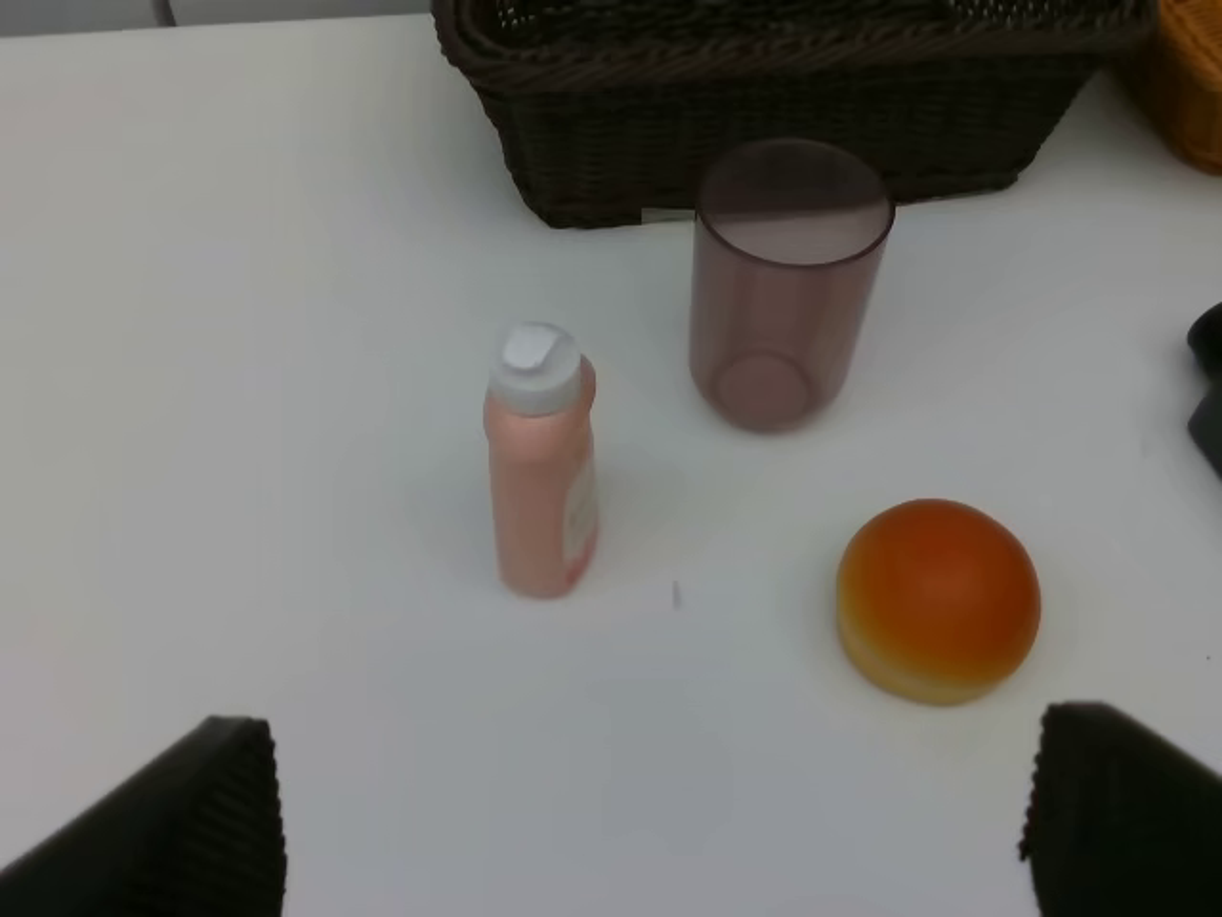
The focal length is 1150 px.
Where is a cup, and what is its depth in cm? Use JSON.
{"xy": [783, 287], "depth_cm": 38.6}
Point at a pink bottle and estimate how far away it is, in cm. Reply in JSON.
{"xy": [543, 470], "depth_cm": 35.2}
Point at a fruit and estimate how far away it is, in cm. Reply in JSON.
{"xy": [940, 598], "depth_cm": 36.9}
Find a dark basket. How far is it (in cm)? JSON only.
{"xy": [764, 115], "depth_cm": 48.3}
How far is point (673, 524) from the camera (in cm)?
43.8
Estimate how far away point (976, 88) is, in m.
0.48
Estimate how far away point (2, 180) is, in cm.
53.7
